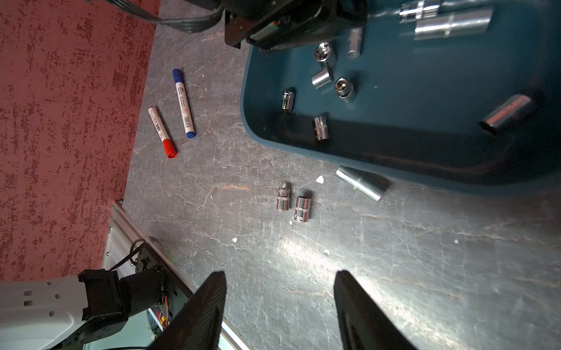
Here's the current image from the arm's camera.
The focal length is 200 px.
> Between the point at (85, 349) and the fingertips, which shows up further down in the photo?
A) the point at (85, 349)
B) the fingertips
A) the point at (85, 349)
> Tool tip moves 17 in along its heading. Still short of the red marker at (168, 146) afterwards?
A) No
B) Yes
A) No
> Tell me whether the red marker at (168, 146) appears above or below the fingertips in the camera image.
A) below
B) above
B) above
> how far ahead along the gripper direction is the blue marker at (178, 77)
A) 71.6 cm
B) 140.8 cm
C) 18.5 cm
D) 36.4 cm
D) 36.4 cm
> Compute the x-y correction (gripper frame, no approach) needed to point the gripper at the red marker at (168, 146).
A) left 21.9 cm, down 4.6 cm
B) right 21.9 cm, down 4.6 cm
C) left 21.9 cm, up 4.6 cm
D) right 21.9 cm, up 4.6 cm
A) left 21.9 cm, down 4.6 cm
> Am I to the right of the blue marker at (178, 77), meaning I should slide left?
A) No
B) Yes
B) Yes
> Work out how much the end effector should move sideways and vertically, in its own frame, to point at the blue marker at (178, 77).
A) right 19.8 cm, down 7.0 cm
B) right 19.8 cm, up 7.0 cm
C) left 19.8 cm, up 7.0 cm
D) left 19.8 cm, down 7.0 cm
C) left 19.8 cm, up 7.0 cm
